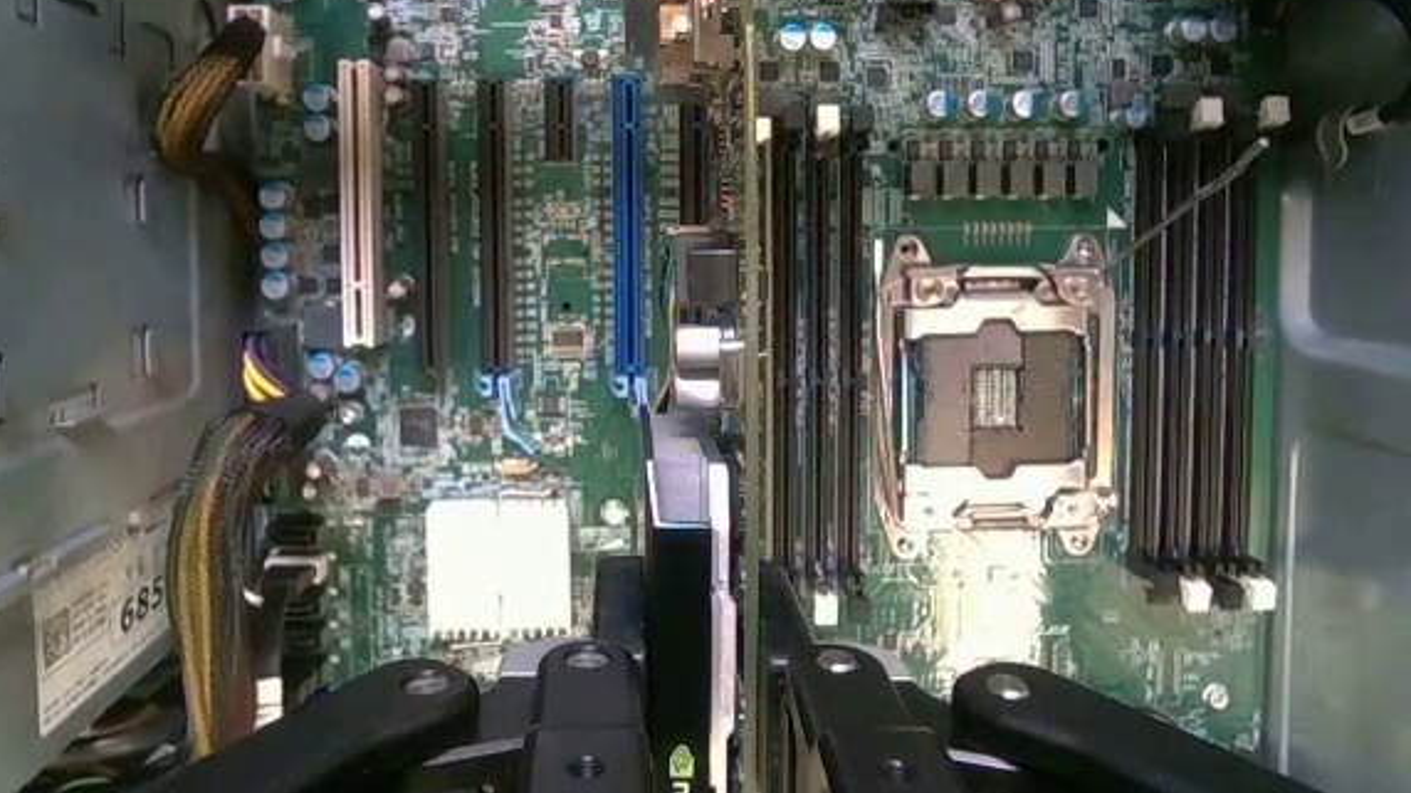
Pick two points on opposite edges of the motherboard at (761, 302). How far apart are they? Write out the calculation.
Actual span ~ 31.6 cm
Edges: (261, 298), (1274, 308)
Span in pixels = sqrt((1274 - 261)**2 + (308 - 298)**2) = 1013 px
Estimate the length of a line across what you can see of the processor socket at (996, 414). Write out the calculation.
Actual span ~ 8.2 cm
Edges: (994, 269), (998, 528)
Span in pixels = sqrt((998 - 994)**2 + (528 - 269)**2) = 259 px
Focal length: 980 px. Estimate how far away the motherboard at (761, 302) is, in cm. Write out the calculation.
Distance = focal length * actual span / span in pixels = 980 * 31.6 / 1013 = 30.6 cm
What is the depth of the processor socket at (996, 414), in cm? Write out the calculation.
Distance = focal length * actual span / span in pixels = 980 * 8.2 / 259 = 31.0 cm
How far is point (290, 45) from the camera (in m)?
0.289
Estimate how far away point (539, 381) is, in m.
0.306
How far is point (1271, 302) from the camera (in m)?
0.308
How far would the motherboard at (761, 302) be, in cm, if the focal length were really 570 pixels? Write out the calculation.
Distance = focal length * actual span / span in pixels = 570 * 31.6 / 1013 = 17.8 cm
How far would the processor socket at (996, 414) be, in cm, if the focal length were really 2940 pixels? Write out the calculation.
Distance = focal length * actual span / span in pixels = 2940 * 8.2 / 259 = 93.1 cm
